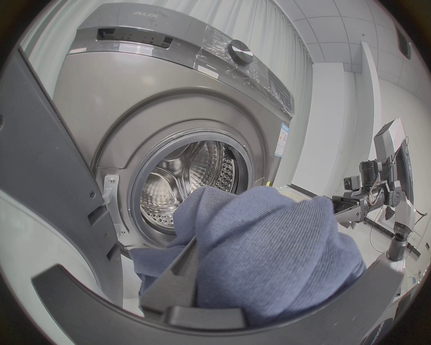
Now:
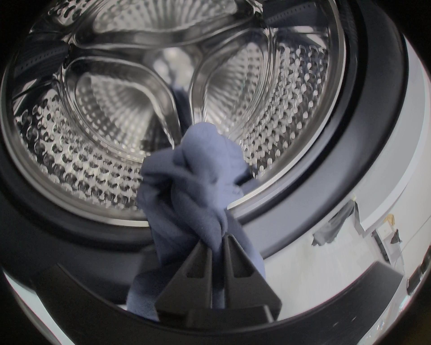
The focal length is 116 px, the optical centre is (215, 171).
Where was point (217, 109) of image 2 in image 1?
[196, 178]
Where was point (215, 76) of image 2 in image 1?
[192, 165]
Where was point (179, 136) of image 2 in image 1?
[179, 195]
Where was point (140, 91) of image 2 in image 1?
[159, 177]
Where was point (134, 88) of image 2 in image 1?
[156, 176]
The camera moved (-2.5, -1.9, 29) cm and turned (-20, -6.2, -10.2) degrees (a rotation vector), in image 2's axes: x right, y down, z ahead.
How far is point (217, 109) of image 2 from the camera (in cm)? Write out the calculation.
In image 1: (196, 178)
Lens distortion: too large to triangulate
Depth by eye: about 27.2 cm
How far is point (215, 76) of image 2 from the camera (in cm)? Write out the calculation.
In image 1: (192, 165)
Lens distortion: too large to triangulate
Depth by eye: about 20.8 cm
